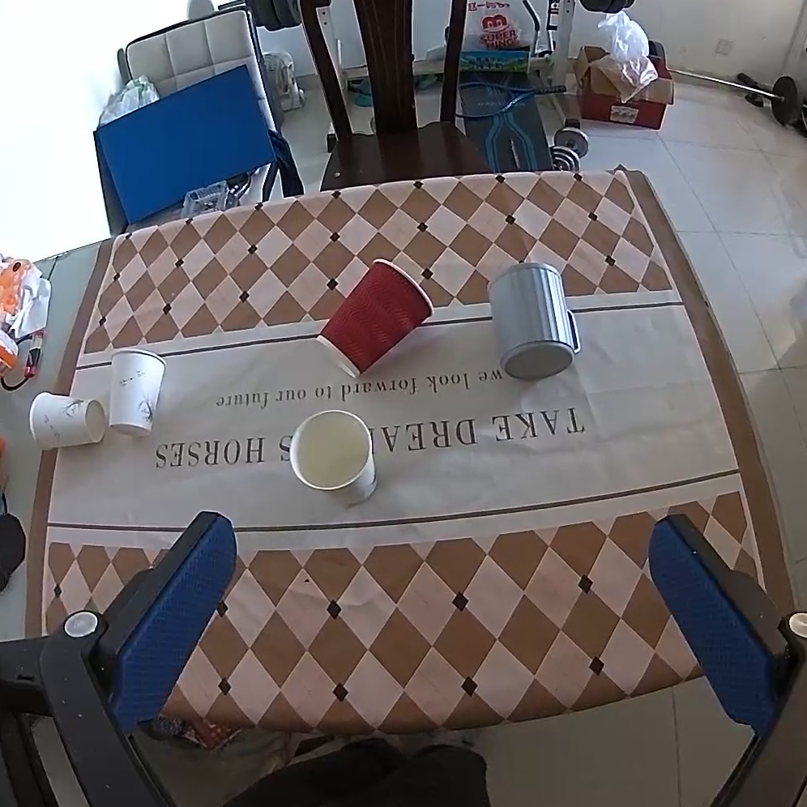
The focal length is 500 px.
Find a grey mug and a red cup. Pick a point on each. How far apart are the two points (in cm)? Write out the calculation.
Grey mug: at (536, 338), depth ≈ 48.9 cm
Red cup: at (388, 305), depth ≈ 52.2 cm
Offset in the image plane ≈ 15.4 cm
Depth offset = 52.2 - 48.9 = 3.3 cm
Distance = √(offset in the image plane² + depth offset²) = √(15.4² + 3.3²) = 15.7 cm
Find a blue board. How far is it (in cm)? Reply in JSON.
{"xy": [199, 136], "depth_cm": 109.8}
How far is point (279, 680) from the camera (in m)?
0.41
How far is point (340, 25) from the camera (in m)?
1.86
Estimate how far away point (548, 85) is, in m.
1.95
